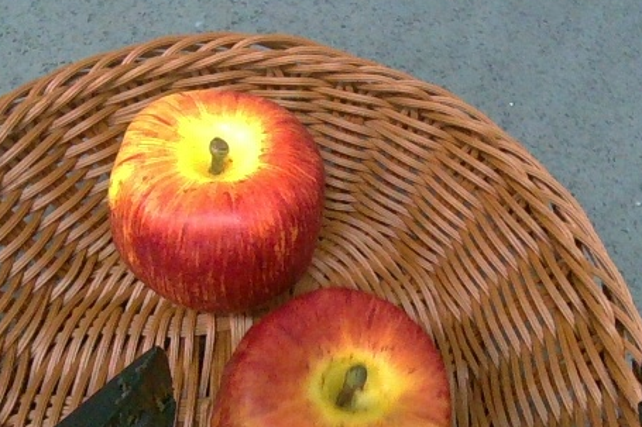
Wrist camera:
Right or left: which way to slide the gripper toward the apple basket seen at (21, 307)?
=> Left
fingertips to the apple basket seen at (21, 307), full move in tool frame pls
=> Left: 12.2 cm, then down: 5.0 cm, then forward: 7.9 cm
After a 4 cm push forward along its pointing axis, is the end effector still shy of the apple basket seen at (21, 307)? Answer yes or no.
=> Yes
